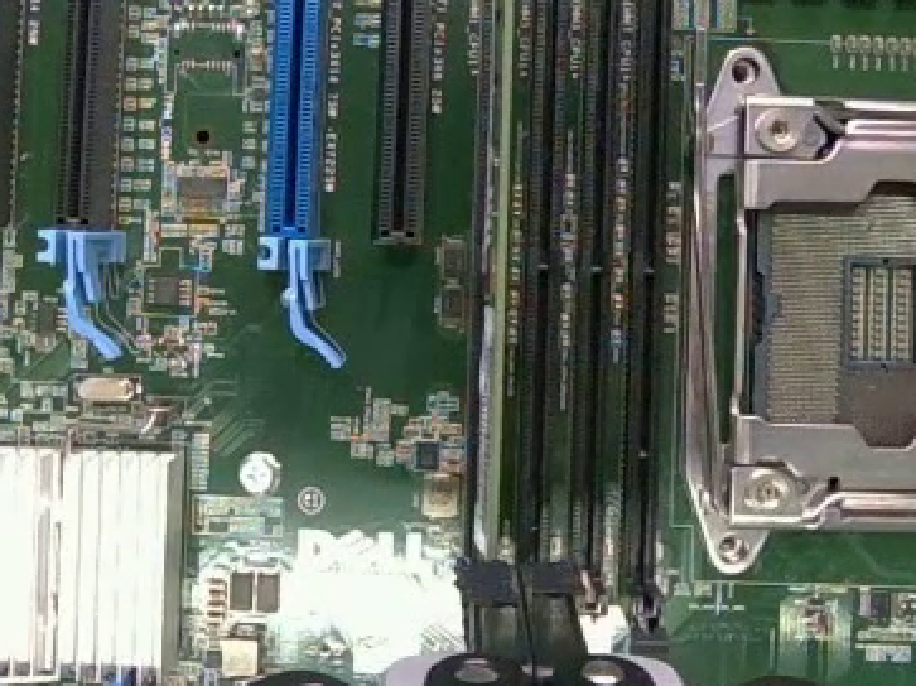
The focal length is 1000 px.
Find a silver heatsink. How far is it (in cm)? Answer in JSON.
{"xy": [51, 561], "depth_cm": 18.5}
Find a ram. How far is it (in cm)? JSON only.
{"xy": [490, 240], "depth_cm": 18.9}
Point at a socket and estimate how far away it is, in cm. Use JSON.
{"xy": [894, 301], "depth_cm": 19.5}
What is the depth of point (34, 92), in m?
0.197
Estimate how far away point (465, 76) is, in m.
0.199
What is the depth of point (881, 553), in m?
0.196
